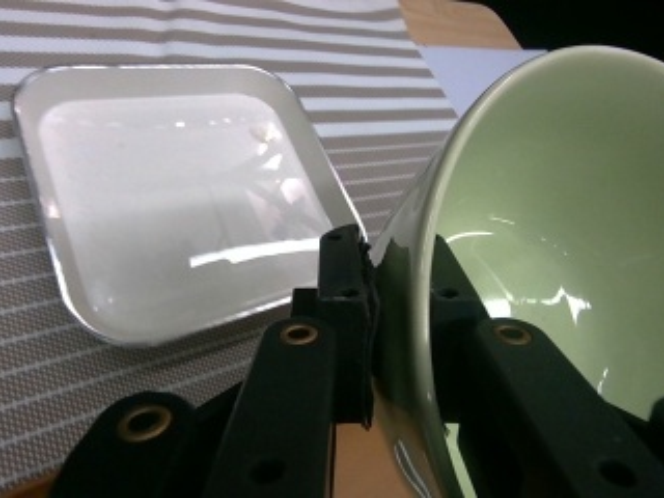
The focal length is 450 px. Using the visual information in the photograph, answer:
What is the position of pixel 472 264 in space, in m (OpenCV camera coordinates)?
(0.054, 0.006, 0.172)

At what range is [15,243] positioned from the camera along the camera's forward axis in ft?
0.64

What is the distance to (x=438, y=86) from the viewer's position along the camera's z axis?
390mm

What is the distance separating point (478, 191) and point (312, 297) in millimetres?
98

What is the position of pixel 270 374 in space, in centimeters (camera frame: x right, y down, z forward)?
(-0.9, 1.8, 6.4)

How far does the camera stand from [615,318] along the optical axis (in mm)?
171

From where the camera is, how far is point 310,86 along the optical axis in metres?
0.32

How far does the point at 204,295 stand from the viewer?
0.22 m

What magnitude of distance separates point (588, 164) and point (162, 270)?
0.611 feet

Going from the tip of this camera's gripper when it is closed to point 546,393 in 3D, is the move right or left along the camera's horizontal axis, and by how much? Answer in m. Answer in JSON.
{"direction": "right", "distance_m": 0.017}

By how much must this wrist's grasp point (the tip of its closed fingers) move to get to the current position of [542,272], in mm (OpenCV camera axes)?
(73, 2, 63)

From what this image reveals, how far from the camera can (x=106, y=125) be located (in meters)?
0.24

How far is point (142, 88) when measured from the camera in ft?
0.84

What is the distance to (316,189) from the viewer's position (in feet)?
0.92

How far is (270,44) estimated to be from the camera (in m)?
0.32

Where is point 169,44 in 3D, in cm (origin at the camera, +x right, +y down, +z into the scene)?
(-10.3, -12.9, 28.4)

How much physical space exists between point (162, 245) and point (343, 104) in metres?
0.17

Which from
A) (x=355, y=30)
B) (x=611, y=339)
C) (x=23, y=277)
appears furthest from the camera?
(x=355, y=30)

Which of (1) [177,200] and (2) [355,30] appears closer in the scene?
(1) [177,200]

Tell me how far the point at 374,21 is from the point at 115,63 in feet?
0.75

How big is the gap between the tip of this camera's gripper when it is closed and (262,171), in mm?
173

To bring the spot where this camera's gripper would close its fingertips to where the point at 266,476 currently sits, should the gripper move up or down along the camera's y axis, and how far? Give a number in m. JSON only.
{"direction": "down", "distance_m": 0.017}

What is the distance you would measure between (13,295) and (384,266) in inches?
6.81

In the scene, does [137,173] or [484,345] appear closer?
[484,345]

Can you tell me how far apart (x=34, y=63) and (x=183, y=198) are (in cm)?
10.8

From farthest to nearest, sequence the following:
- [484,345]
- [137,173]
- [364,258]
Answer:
[137,173]
[364,258]
[484,345]

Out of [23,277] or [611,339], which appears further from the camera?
[23,277]
